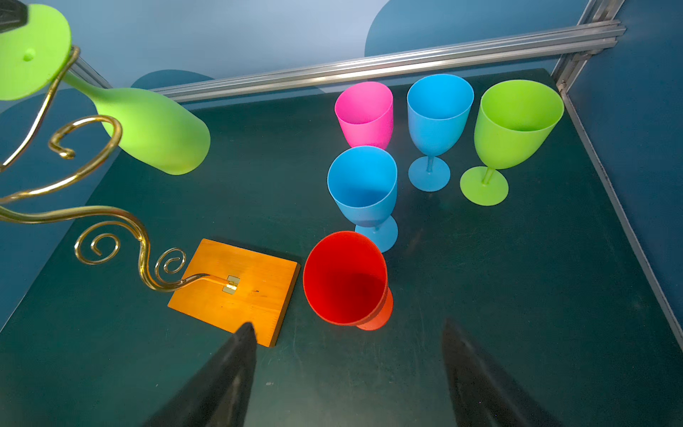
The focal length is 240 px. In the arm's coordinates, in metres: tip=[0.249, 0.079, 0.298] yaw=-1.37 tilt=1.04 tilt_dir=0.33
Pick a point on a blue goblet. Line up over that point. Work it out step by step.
Blue goblet: at (442, 94)
Going straight down, the gripper lands at: (386, 348)
Offset right in the picture ≈ 0.120 m
Offset up in the picture ≈ 0.295 m
Picture right, in the arm's axes = (cos(yaw), sin(yaw)) = (cos(-1.37), sin(-1.37)) = (0.199, -0.980)
Picture up, in the arm's axes = (-sin(yaw), cos(yaw)) = (0.980, 0.199)
Move = offset right * picture right + offset up * picture up = 0.120 * (0.199, -0.980) + 0.295 * (0.980, 0.199) = (0.313, -0.059) m
Target = tip + move = (0.249, 0.079) + (0.313, -0.059) = (0.562, 0.020) m
Distance to move = sqrt(0.313^2 + (-0.059)^2) = 0.319 m
Lined up already (within 0.02 m)? 0.319 >= 0.02, so no
